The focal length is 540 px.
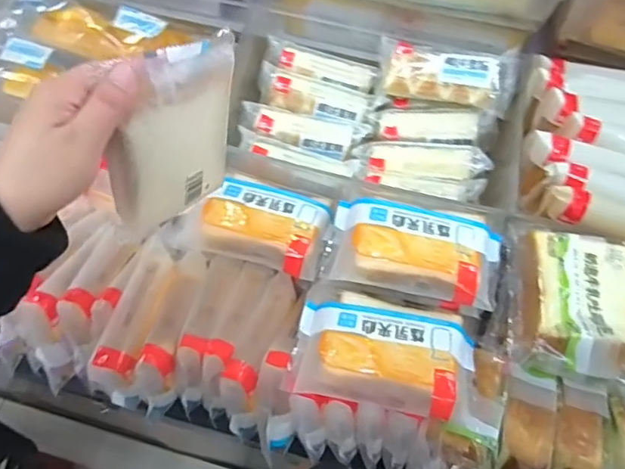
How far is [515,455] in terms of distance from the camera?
397 mm

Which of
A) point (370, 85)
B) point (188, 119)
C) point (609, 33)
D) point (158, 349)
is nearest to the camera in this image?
point (188, 119)

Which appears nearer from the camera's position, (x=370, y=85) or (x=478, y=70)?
(x=478, y=70)

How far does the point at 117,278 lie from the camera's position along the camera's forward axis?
1.564ft

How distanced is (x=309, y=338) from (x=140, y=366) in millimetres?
134

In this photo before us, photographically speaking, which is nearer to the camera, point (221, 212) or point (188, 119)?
point (188, 119)

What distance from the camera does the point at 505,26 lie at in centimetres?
57.4

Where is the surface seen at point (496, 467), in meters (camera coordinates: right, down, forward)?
(0.137, 0.173, 0.410)

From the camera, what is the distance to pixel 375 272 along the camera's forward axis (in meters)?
0.44

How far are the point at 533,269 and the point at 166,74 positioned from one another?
320 millimetres

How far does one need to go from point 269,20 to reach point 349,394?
45.2 cm

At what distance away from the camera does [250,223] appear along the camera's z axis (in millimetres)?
488

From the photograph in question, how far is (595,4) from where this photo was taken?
1.704 ft

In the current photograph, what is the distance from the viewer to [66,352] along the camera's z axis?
469 mm

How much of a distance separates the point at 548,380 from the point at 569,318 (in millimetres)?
64

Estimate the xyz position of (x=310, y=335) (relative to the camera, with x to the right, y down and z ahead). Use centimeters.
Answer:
(-0.1, 8.2, 44.2)

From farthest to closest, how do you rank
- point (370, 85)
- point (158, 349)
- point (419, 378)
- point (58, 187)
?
point (370, 85)
point (158, 349)
point (419, 378)
point (58, 187)

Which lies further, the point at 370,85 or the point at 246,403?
the point at 370,85

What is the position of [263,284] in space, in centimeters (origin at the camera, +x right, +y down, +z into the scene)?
(-4.5, 4.5, 49.5)

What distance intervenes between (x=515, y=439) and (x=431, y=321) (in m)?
0.10

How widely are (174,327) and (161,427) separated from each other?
0.79 m

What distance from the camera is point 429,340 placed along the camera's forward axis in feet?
1.41

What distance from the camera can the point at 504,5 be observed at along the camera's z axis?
0.55 m
